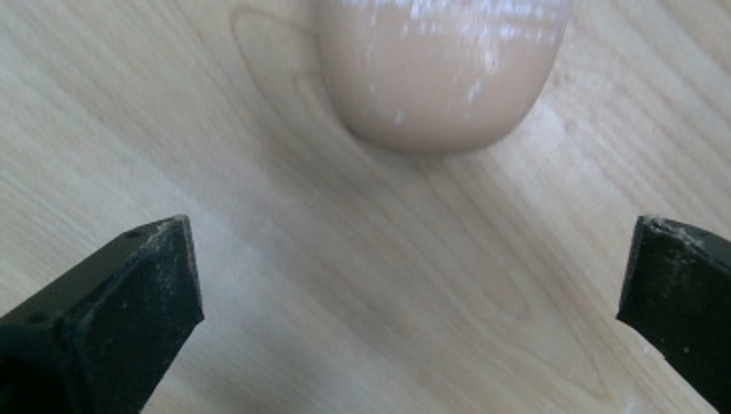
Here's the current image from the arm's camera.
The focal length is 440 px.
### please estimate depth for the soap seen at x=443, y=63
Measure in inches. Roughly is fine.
4 inches.

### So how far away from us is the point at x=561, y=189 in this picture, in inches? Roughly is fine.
5 inches.

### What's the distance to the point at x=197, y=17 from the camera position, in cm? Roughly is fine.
11 centimetres.

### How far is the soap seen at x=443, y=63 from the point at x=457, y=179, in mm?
42 millimetres.

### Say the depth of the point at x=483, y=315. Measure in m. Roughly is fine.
0.14 metres.

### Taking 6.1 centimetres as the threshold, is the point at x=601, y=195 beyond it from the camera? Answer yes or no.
Yes.

